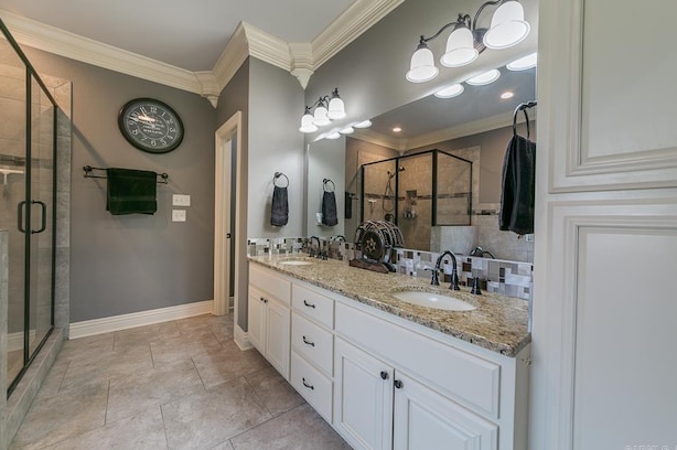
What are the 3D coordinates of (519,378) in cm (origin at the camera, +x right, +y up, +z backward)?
(52, -44, -77)

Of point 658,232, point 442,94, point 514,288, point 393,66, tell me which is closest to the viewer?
point 658,232

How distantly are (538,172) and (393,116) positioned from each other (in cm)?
118

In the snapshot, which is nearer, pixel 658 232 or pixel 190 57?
pixel 658 232

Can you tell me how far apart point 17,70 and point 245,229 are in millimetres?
1781

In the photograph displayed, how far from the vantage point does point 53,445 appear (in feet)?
4.50

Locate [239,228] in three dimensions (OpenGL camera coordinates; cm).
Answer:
(-93, -4, -254)

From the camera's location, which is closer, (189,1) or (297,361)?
(297,361)

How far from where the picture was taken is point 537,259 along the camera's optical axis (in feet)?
2.70

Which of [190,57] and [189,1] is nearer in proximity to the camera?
[189,1]

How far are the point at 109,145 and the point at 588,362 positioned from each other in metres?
3.74

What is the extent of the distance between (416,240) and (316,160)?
4.34ft

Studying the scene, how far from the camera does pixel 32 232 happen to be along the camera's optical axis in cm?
200

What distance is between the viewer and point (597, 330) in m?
0.71

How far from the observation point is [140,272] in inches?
113

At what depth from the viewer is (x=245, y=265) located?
2.43 metres

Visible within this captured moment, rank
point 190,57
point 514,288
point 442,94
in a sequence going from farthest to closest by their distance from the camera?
point 190,57, point 442,94, point 514,288

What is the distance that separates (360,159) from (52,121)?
2707 mm

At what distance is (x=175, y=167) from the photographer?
3.02 metres

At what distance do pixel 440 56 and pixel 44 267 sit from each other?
3403mm

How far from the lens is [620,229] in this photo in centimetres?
68

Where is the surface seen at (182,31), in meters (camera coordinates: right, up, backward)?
(-1.35, 1.67, -2.32)

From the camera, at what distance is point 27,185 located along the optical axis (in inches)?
74.7
